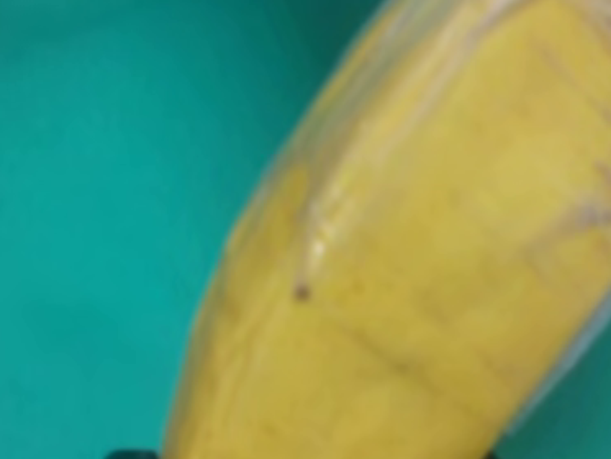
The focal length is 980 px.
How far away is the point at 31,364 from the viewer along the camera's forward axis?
26.2cm

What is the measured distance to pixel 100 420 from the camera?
263mm

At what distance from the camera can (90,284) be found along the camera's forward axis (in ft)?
0.862

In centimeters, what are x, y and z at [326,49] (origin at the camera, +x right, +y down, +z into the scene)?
(0.6, -4.8, 26.3)

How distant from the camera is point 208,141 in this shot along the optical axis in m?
0.264

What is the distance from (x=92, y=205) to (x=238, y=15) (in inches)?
2.52

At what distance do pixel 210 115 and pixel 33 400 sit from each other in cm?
9.0

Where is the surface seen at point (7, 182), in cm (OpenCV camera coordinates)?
(-8.0, -1.3, 26.2)

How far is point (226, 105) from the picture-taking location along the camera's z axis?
0.264 metres

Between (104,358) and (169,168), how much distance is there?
5.4cm

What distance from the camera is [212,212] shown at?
26.4 centimetres

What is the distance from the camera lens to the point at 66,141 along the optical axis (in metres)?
0.263

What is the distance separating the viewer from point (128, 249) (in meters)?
0.263

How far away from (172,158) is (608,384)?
0.424 ft

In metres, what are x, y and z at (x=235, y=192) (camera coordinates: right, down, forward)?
(-0.019, -0.010, 0.264)

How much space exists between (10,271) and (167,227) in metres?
0.044

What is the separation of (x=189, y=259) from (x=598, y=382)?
0.368ft

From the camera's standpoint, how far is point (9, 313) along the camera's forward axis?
262 millimetres
